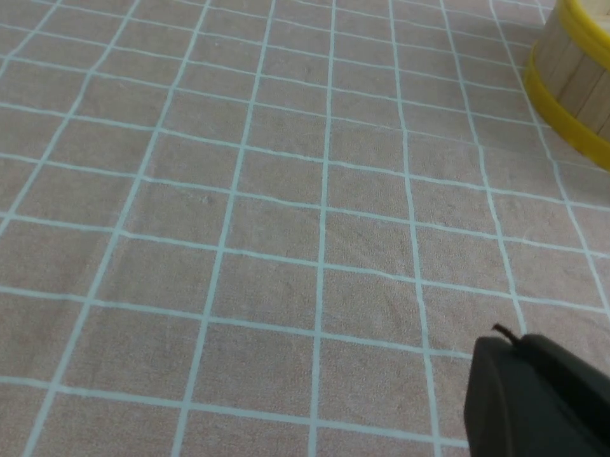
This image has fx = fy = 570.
* **depth of pixel (x=127, y=398):** 207 mm
* **camera range to pixel (x=431, y=393):** 232 mm
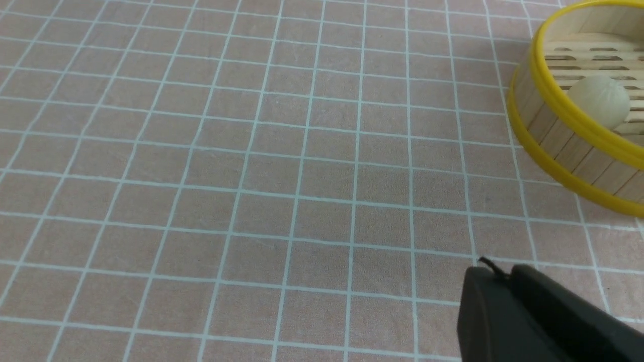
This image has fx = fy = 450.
* **depth of pixel (x=364, y=292):** 331 mm
* **camera range to pixel (x=426, y=291):** 334 mm
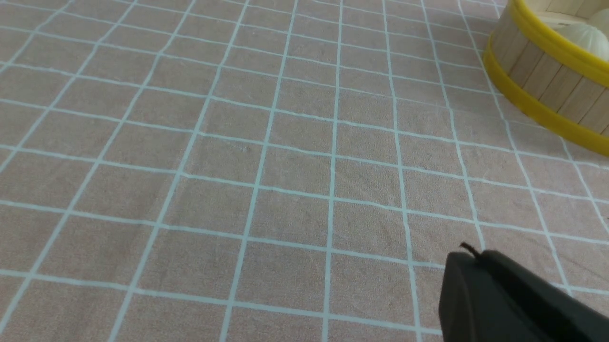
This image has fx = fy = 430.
* **depth of pixel (x=588, y=154):** 349 mm
* **camera range to pixel (x=543, y=222):** 286 mm
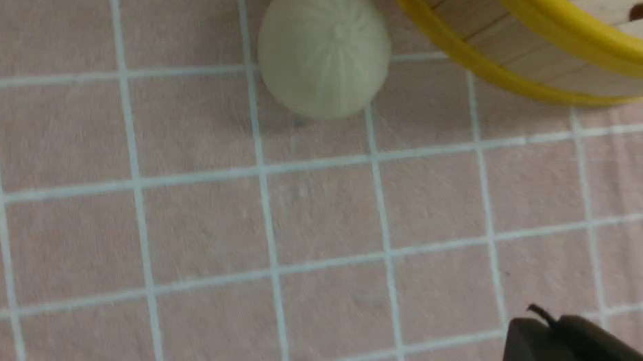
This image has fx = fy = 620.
* **depth of pixel (x=572, y=66):** 240 mm
* **camera range to pixel (x=433, y=3):** 255 mm
